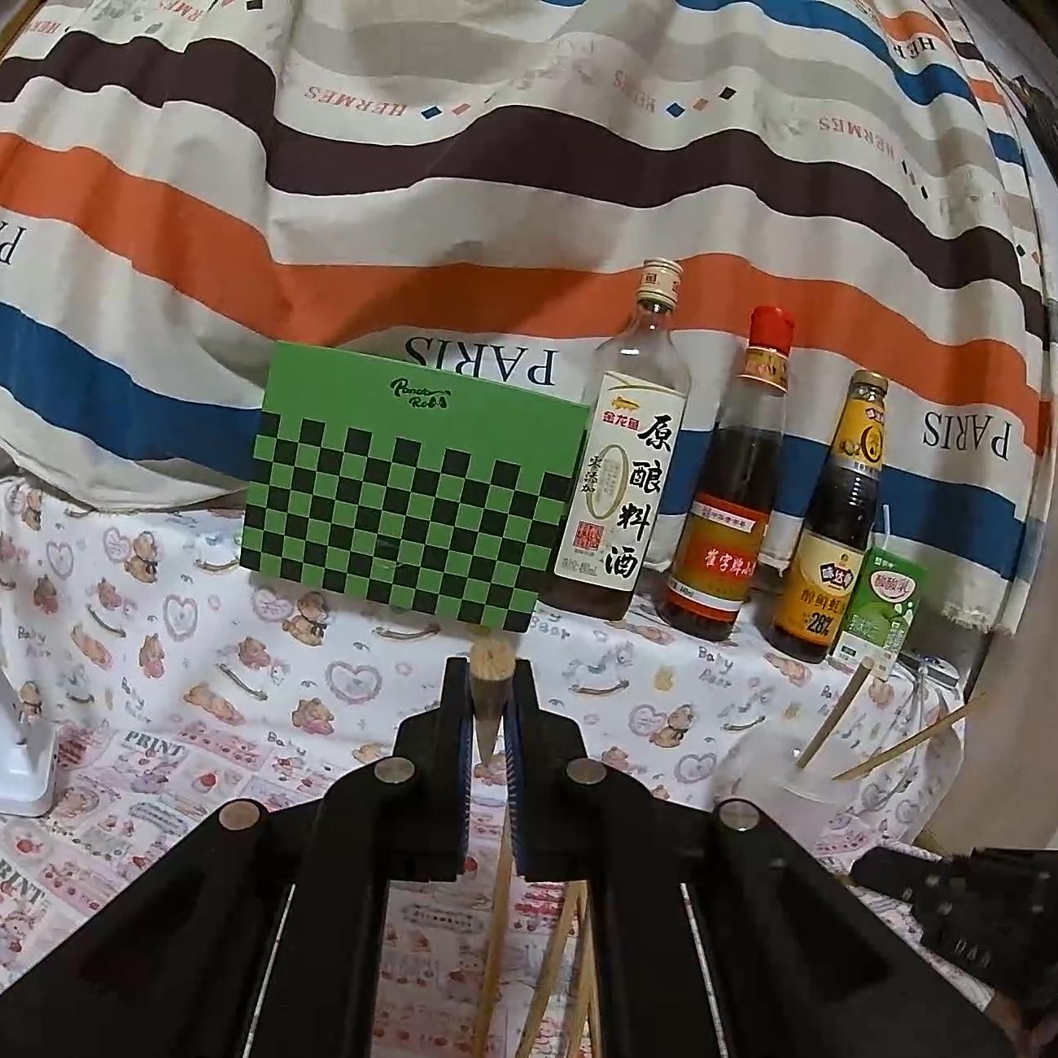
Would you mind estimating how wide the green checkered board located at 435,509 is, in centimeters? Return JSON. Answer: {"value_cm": 17.3}
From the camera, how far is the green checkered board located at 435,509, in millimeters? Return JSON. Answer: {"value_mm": 263}
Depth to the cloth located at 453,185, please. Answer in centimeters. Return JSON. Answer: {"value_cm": 26.4}
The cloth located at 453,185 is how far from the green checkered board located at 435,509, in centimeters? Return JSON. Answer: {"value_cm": 21.4}
